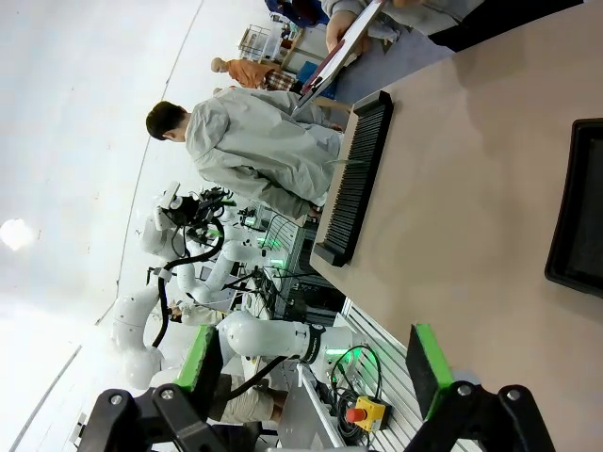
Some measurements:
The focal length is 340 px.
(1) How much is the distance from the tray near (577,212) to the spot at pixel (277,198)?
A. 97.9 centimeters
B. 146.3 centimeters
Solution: B
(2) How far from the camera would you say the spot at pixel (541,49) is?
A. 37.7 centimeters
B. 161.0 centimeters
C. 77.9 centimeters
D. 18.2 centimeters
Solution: A
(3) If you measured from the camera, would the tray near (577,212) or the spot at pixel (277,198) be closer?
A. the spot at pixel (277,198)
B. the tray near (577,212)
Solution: B
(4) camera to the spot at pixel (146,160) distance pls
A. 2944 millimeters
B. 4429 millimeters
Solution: B
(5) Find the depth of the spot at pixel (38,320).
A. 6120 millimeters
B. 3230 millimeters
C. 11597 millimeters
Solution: B
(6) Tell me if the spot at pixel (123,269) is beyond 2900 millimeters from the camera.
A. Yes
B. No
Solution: A
